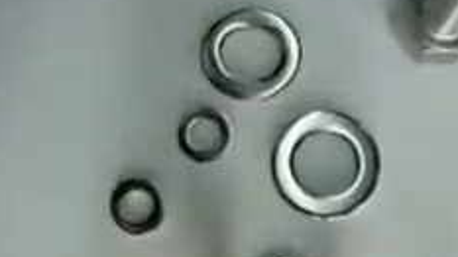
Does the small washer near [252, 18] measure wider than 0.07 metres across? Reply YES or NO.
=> NO
